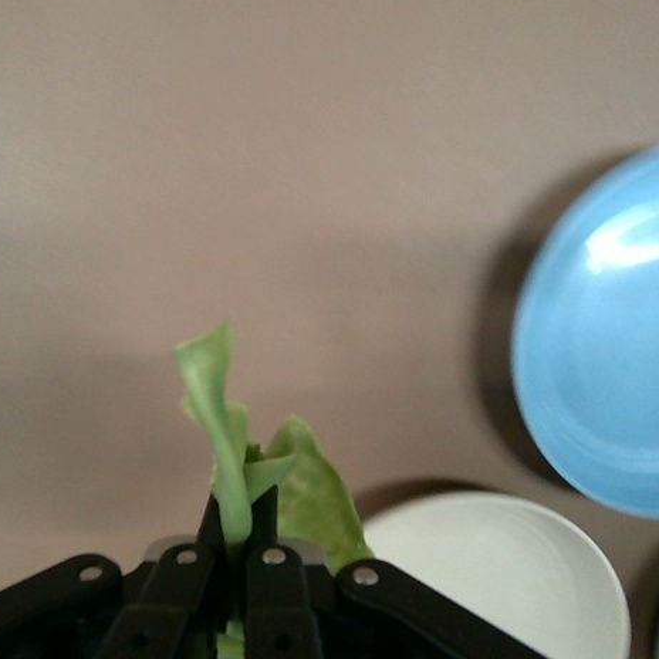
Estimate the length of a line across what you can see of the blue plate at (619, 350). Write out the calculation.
Actual span ≈ 17.9 cm
Edge pixels: (620, 165), (620, 510)
Span in pixels = 510 − 165 = 345 px
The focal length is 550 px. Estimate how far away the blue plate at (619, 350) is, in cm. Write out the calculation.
Depth = focal length × actual span / span in pixels = 550 × 17.9 / 345 = 28.5 cm
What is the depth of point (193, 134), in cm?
26.4
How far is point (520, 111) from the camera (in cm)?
27.4
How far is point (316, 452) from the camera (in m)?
0.154
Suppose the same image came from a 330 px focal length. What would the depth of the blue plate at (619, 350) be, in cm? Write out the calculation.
Depth = focal length × actual span / span in pixels = 330 × 17.9 / 345 = 17.1 cm
